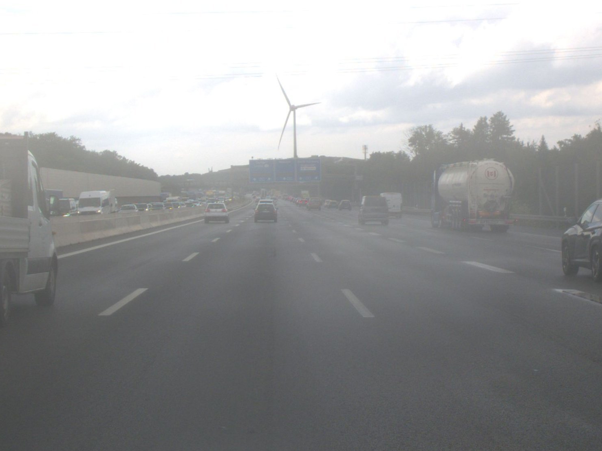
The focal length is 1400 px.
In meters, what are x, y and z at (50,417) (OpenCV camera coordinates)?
(-1.81, 1.38, 10.09)

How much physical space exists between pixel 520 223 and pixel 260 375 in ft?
198

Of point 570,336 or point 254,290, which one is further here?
point 254,290

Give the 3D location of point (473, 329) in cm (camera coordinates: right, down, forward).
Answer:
(214, 129, 1740)

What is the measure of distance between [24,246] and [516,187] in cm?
5642

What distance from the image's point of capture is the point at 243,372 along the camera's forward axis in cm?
1283

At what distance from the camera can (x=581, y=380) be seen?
1213cm

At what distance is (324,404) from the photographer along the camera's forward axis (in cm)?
1076

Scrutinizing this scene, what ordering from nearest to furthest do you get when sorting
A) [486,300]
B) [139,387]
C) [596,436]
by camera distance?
[596,436] < [139,387] < [486,300]

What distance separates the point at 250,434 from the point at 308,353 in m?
5.16

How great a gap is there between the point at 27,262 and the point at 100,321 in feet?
4.60

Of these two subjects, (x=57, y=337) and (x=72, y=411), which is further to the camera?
(x=57, y=337)

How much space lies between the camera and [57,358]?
13.8 meters

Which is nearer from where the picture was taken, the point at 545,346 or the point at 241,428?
the point at 241,428

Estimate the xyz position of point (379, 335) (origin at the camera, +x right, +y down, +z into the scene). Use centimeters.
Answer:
(94, 130, 1674)

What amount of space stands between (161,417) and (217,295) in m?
13.6

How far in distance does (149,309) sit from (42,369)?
7118 millimetres

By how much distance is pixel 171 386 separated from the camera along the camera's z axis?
11824 mm

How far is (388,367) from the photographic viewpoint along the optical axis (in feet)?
43.4

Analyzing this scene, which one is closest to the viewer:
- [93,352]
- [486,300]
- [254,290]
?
[93,352]

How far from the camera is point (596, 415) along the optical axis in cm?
1023

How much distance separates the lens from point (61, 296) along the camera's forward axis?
905 inches

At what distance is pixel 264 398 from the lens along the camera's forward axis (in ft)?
36.4
